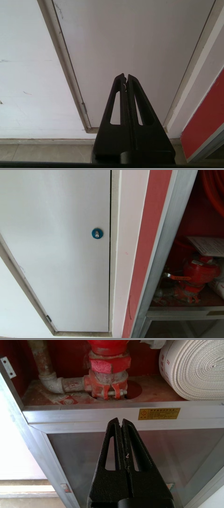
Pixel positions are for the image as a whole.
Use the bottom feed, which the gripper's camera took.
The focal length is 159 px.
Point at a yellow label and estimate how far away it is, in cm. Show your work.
Pixel: (159, 413)
Endpoints: (138, 414), (178, 413)
Size in pixels = sqrt((178 - 138)**2 + (414 - 413)**2) = 40 px
True size ~ 9.2 cm
Depth = focal length * true size / size in pixels = 159 * 9.2 / 40 = 36.6 cm
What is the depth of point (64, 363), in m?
0.433
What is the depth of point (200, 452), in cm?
47.2
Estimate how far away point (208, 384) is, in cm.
34.4
